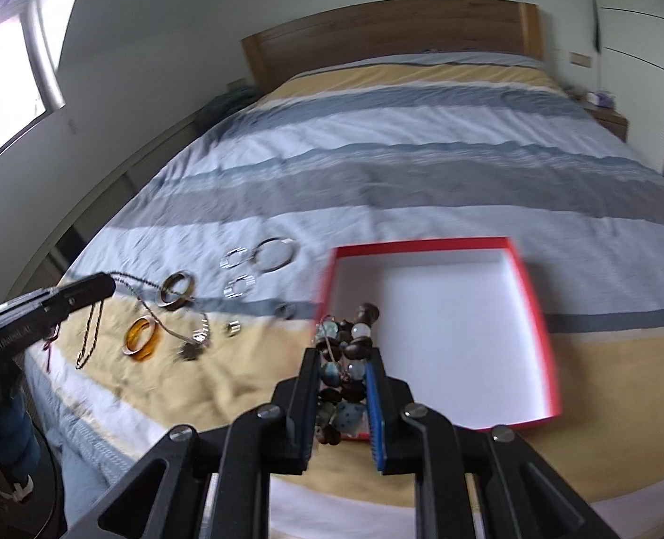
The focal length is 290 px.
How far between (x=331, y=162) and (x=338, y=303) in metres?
0.37

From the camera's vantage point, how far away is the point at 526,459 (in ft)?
0.15

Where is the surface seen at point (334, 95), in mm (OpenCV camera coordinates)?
(6, -770, 1120)

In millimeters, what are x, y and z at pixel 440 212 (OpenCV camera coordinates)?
(153, -82, 387)

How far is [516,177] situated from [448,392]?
1.277 feet

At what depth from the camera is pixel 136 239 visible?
59.6 cm

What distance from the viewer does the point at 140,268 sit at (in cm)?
49.9

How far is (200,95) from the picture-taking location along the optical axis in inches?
65.74

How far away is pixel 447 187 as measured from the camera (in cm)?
42.6

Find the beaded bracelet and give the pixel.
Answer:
[344, 364]

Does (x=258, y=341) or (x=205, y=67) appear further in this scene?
(x=205, y=67)

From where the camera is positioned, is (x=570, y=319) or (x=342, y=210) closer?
(x=570, y=319)

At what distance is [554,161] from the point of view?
1.373 ft

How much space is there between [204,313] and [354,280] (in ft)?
0.69

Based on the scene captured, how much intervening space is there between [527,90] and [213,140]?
4.392 feet

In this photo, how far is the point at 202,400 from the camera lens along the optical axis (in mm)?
270

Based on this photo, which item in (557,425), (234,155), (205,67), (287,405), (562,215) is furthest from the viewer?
(205,67)

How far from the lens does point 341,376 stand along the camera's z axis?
0.337 ft
